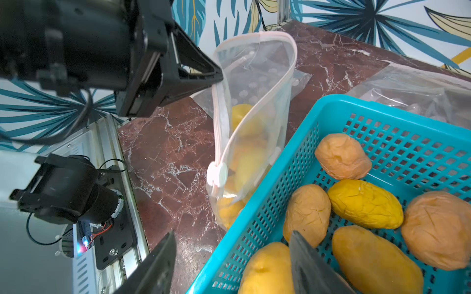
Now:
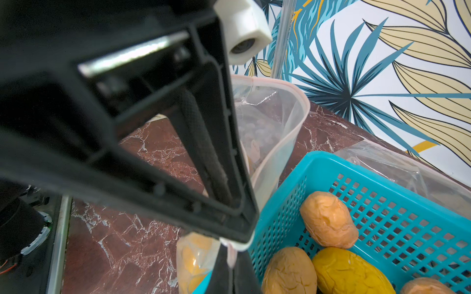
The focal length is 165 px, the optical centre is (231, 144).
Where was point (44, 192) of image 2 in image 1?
[108, 175]
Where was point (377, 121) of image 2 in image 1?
[408, 37]
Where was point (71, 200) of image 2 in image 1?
[128, 177]
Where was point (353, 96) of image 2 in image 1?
[378, 12]
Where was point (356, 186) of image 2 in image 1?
[369, 122]
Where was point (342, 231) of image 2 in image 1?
[354, 165]
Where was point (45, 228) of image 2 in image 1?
[119, 199]
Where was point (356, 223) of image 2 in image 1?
[370, 155]
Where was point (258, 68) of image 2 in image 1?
[261, 5]
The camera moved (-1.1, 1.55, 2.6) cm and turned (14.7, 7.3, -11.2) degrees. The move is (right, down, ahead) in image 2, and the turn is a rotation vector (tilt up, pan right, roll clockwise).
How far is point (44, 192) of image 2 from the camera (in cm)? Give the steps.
Same point in image 1: (108, 175)
Lens distortion: small
With the camera's turn undone = (108, 175) rotated by (-14.7, -7.3, 11.2) degrees = (52, 196)
Shift in x = 52 - 44 = 8 px, too small to triangulate
Depth by eye ~ 30.0 cm
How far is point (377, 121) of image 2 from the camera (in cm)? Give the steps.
Same point in image 1: (408, 37)
Lens distortion: small, but non-square pixels can throw off triangulation
Depth by eye ~ 48.3 cm
